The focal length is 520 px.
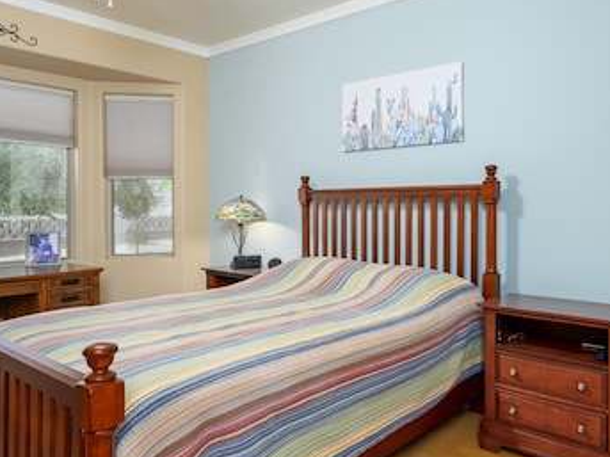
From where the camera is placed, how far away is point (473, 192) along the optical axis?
2.97 metres

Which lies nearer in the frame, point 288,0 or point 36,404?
point 36,404

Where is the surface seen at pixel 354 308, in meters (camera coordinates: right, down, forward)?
(0.27, 0.41, 2.69)

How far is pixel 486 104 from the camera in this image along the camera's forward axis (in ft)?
9.87

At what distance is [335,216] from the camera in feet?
12.6

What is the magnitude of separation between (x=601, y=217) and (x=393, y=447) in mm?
1557

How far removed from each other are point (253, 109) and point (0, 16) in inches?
71.8

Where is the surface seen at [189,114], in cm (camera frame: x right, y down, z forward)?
(-102, -105, 491)

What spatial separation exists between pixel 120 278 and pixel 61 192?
2.85 ft

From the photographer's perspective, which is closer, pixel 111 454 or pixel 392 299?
pixel 111 454

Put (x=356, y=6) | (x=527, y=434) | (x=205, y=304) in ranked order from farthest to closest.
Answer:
(x=356, y=6) → (x=205, y=304) → (x=527, y=434)

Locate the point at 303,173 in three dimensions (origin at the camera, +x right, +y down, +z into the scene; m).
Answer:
(0.01, -0.44, 4.19)

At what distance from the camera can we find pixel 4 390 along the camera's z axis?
6.44 feet

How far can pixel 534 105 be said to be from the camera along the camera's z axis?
2792mm

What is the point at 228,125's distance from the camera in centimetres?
483

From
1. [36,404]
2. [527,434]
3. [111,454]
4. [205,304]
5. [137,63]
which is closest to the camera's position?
[111,454]

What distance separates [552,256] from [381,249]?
1.14 metres

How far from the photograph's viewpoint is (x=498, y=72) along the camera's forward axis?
2936 mm

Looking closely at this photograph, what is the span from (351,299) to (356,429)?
0.88 metres

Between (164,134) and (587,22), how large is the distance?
12.0 feet

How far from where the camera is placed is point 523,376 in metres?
2.38

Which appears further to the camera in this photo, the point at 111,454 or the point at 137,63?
the point at 137,63

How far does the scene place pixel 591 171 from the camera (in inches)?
101
